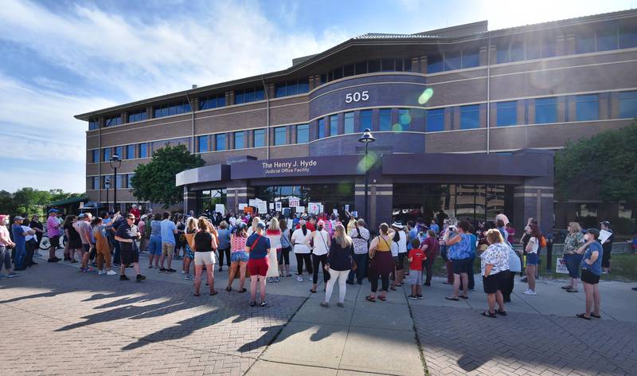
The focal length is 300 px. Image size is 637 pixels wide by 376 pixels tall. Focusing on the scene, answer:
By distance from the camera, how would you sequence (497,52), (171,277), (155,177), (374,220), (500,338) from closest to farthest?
(500,338)
(171,277)
(374,220)
(497,52)
(155,177)

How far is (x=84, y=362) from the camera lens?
4.21 metres

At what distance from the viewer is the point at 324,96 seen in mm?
26500

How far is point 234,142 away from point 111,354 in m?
29.9

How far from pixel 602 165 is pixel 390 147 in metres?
13.2

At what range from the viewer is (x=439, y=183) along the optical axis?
1970 centimetres

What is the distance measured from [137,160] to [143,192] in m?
9.35

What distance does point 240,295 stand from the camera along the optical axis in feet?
24.0

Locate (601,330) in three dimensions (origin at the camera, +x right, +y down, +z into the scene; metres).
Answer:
(5.13, 2.58, 5.45)

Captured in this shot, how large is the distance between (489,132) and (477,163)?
6.66m

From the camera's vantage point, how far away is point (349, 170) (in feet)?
64.5

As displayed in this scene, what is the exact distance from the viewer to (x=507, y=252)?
5.89m

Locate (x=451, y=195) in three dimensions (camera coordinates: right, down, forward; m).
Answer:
(8.86, 0.51, 20.09)

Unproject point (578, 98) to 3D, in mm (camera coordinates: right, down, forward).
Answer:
(19061, -6568, 22047)

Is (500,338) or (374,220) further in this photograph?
(374,220)

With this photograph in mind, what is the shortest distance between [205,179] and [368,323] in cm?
2183

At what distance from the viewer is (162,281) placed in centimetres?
857

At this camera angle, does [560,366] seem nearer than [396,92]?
Yes

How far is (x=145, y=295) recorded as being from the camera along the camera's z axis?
7.27m

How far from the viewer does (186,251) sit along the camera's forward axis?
916 cm

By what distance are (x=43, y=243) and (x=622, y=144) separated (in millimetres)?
32912

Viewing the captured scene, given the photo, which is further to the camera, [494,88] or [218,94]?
[218,94]

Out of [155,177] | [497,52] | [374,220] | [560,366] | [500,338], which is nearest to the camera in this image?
[560,366]
